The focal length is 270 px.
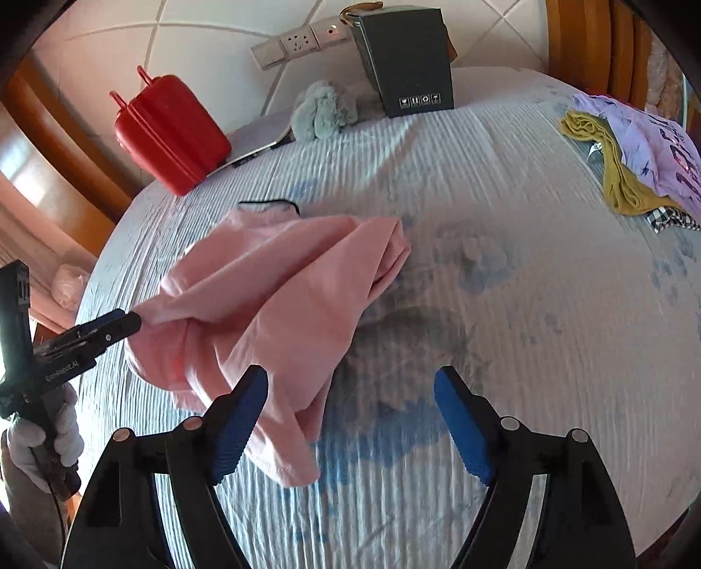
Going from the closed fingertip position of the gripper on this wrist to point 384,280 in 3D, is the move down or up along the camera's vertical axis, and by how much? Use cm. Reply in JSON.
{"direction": "up", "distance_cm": 4.8}

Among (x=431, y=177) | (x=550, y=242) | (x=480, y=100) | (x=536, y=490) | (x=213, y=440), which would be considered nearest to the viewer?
(x=213, y=440)

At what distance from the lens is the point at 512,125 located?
28.4cm

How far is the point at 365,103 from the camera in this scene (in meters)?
0.351

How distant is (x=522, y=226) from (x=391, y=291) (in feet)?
0.486

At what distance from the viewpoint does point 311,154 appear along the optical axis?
1.205 ft

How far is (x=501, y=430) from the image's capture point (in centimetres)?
6.7

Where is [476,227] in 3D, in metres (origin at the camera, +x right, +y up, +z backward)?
(0.122, 0.065, -0.233)

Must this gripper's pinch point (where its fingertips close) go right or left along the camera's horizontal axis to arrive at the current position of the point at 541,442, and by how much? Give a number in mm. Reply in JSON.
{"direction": "right", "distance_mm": 59}

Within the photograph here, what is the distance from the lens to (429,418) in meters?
0.177

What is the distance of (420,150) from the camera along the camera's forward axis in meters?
0.303

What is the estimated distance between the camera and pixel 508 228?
8.73 inches

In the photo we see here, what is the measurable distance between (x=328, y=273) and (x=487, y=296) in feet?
0.432

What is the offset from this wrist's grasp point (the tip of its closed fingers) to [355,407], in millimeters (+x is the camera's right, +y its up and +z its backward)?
(4, -51, -68)

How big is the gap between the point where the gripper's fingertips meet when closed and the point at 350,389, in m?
0.085

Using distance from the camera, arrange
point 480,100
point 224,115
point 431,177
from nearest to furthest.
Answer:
point 431,177 → point 480,100 → point 224,115

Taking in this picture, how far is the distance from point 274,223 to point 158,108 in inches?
12.52

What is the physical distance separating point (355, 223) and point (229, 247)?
13.2 cm

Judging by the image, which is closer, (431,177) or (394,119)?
(431,177)

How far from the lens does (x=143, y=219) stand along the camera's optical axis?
504 millimetres

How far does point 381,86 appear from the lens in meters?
0.307

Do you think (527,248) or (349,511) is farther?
(527,248)

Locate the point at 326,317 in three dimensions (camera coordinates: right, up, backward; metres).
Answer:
(-0.016, -0.016, -0.187)

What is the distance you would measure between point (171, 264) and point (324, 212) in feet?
0.884

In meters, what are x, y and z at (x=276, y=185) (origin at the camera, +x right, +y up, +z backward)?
(-0.104, 0.158, -0.354)

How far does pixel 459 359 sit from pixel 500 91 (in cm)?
50.0

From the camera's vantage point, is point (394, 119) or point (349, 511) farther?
point (394, 119)
